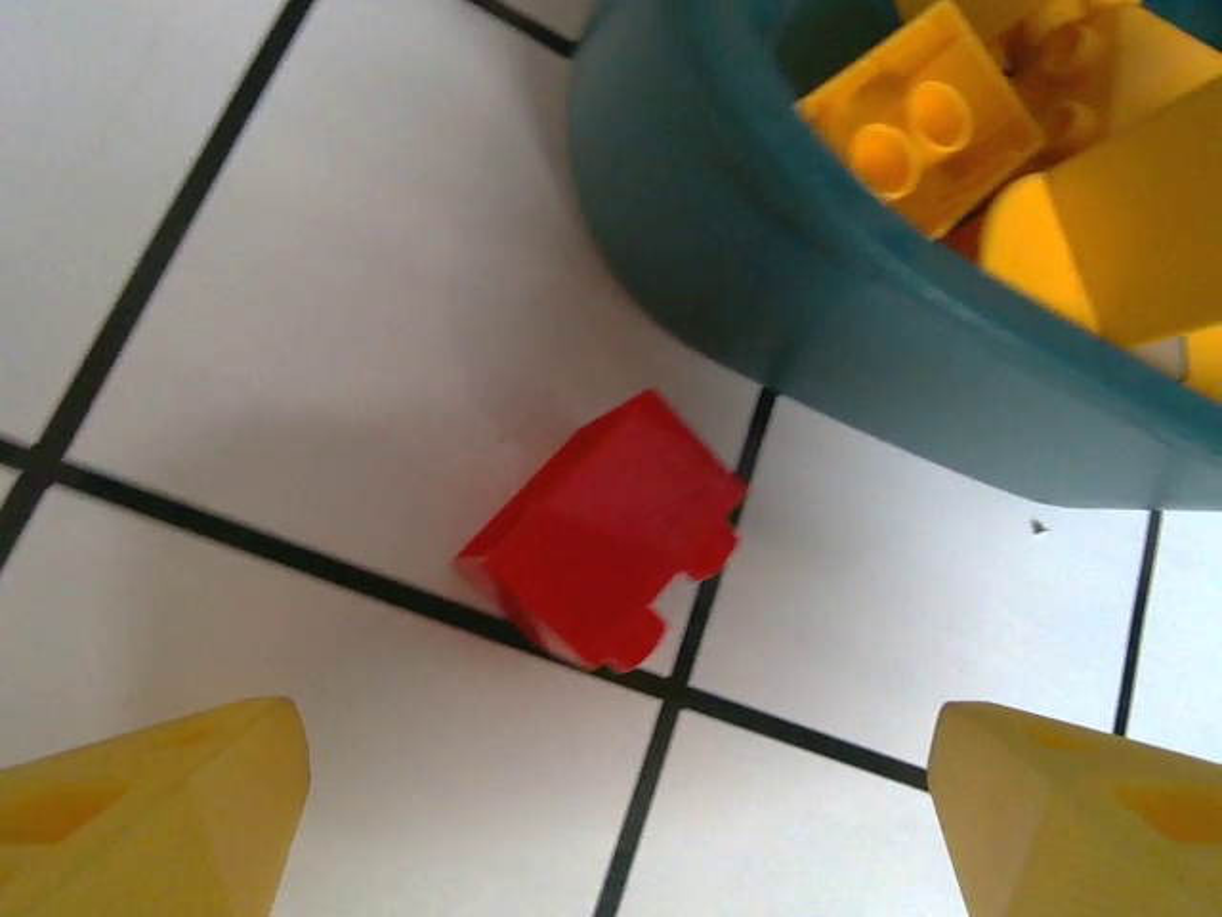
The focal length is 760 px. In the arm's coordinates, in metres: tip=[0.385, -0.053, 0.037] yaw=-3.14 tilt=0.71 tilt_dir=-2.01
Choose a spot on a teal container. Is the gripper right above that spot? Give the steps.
Teal container: pixel (722, 214)
Spot straight below the gripper: (555, 706)
Error right in the picture ≈ 0.006 m
Error up in the picture ≈ 0.061 m
Picture right, in the arm's axes = (cos(yaw), sin(yaw)) = (cos(-3.14), sin(-3.14)) = (-1.000, -0.002)
Picture up, in the arm's axes = (-sin(yaw), cos(yaw)) = (0.002, -1.000)
Move = error right * picture right + error up * picture up = 0.006 * (-1.000, -0.002) + 0.061 * (0.002, -1.000) = (-0.006, -0.061) m
New position = tip + move = (0.385, -0.053) + (-0.006, -0.061) = (0.379, -0.114) m
Length of the move = sqrt((-0.006)^2 + (-0.061)^2) = 0.061 m
Lined up (within 0.02 m)? 0.061 >= 0.02, so no
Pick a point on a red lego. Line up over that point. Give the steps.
Red lego: pixel (625, 511)
Spot straight below the gripper: (555, 706)
Error right in the picture ≈ 0.000 m
Error up in the picture ≈ 0.028 m
Picture right, in the arm's axes = (cos(yaw), sin(yaw)) = (cos(-3.14), sin(-3.14)) = (-1.000, -0.002)
Picture up, in the arm's axes = (-sin(yaw), cos(yaw)) = (0.002, -1.000)
Move = error right * picture right + error up * picture up = 0.000 * (-1.000, -0.002) + 0.028 * (0.002, -1.000) = (0.000, -0.028) m
New position = tip + move = (0.385, -0.053) + (0.000, -0.028) = (0.385, -0.081) m
Length of the move = sqrt(0.000^2 + (-0.028)^2) = 0.028 m
Lined up to begin with (within 0.02 m)? 0.028 >= 0.02, so no
